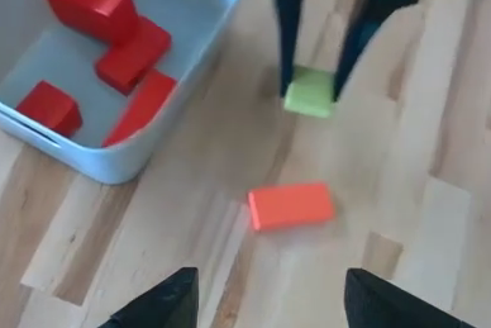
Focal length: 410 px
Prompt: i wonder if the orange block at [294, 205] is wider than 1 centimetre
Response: Yes

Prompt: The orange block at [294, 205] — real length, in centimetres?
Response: I'd guess 6.2 centimetres.

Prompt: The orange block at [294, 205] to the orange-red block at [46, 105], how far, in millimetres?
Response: Around 188 millimetres, point to point.

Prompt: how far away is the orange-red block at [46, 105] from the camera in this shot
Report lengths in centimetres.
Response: 27.9 centimetres or so.

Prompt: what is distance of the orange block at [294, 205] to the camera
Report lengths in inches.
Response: About 12.1 inches.

